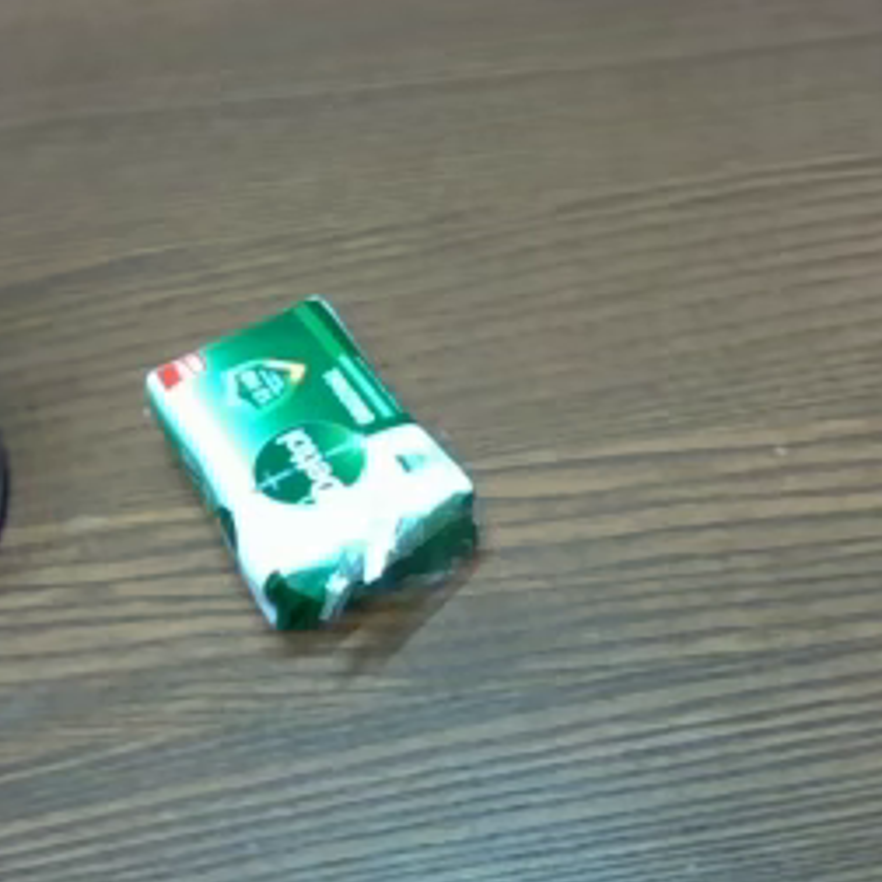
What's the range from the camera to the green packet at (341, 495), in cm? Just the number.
26.4
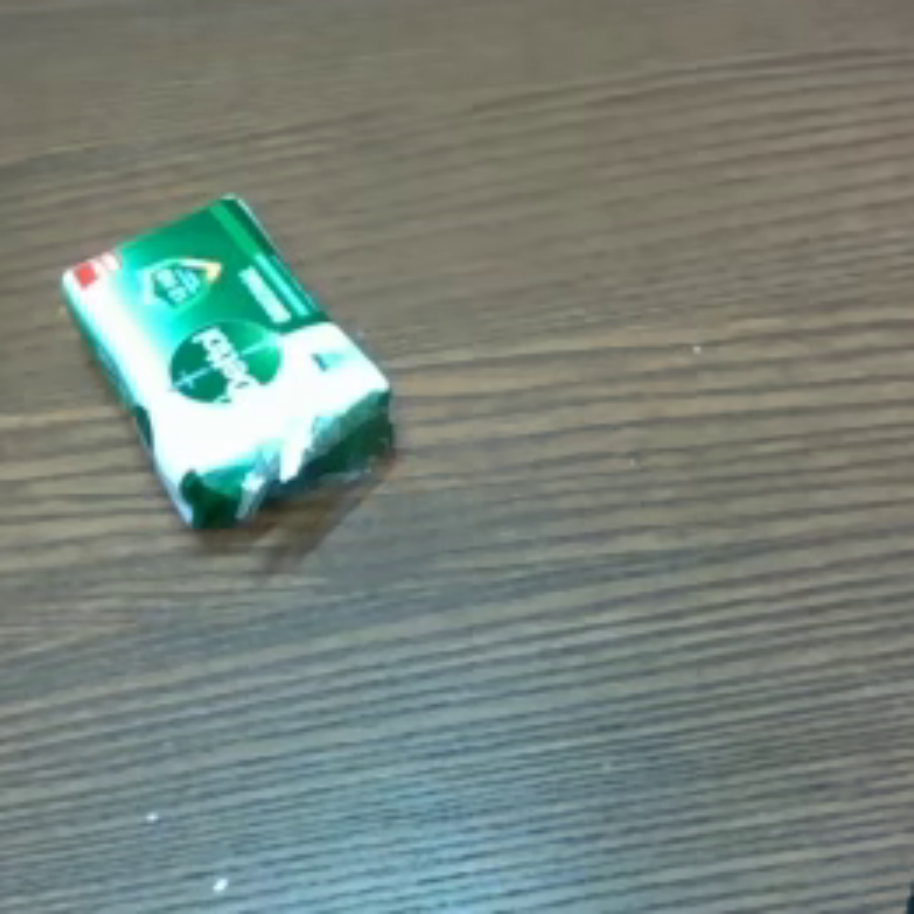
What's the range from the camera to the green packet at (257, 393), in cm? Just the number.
26.4
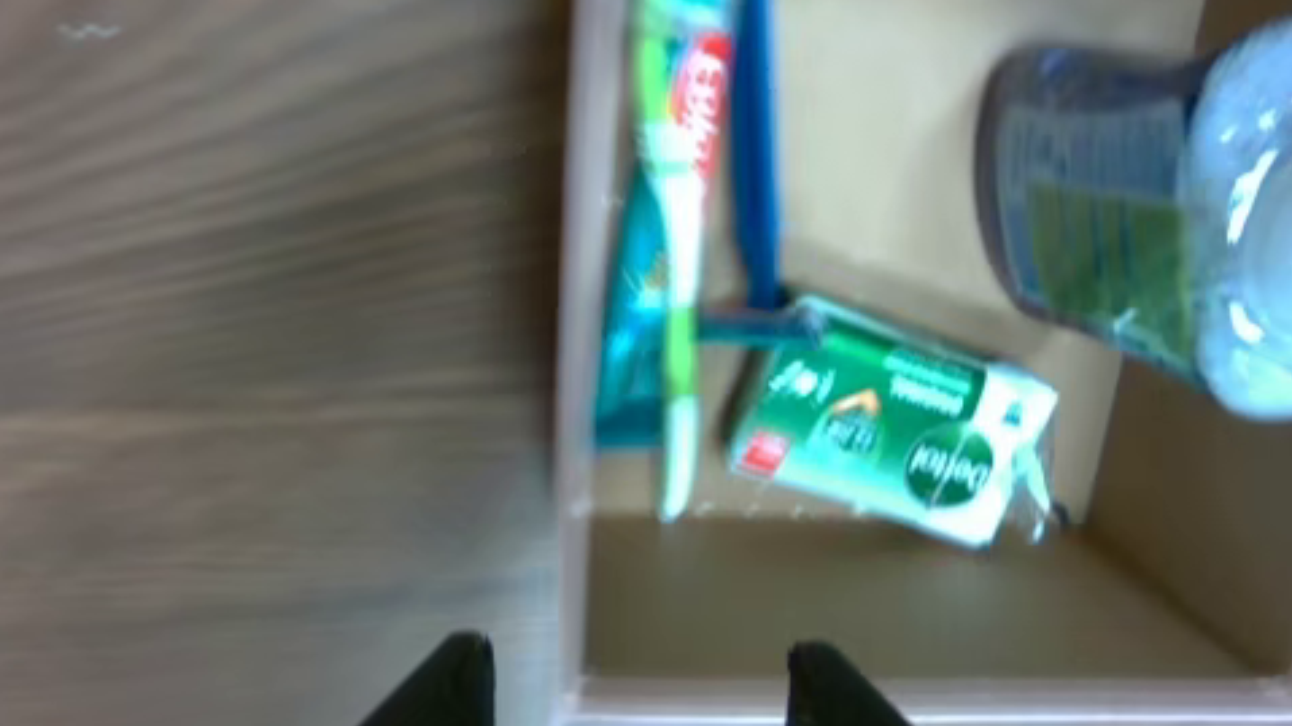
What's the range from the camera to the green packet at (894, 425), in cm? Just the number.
25.3
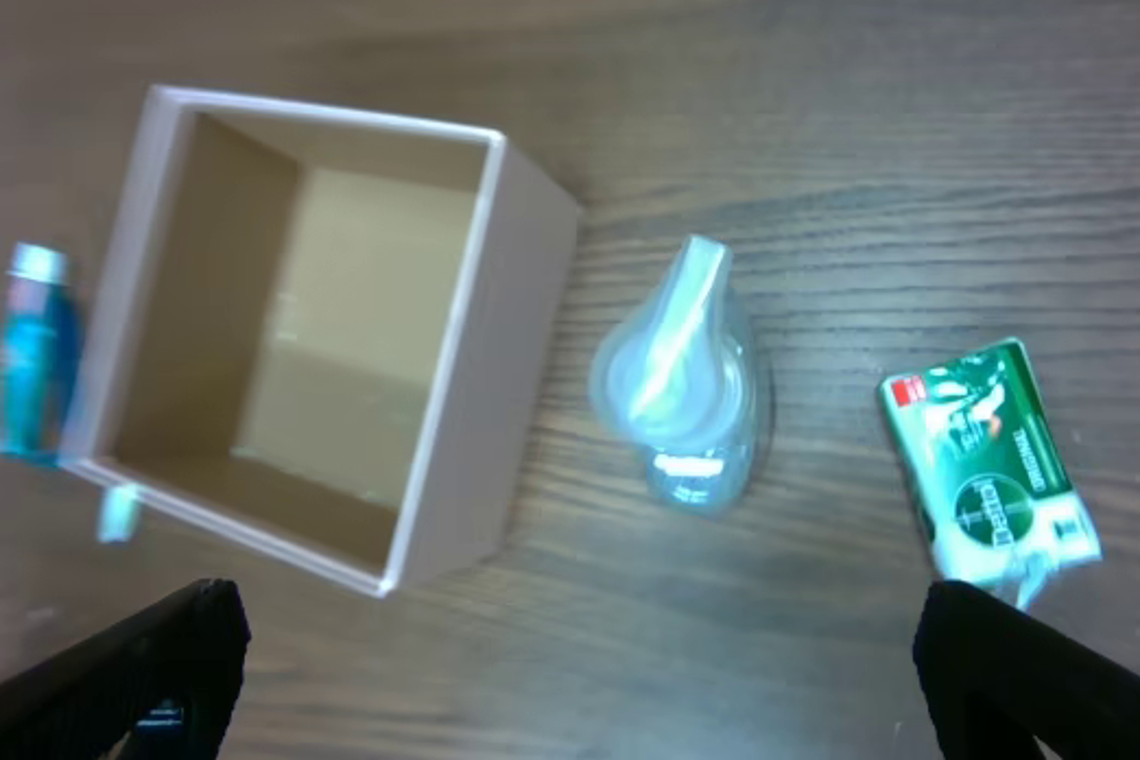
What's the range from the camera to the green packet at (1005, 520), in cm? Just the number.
26.9
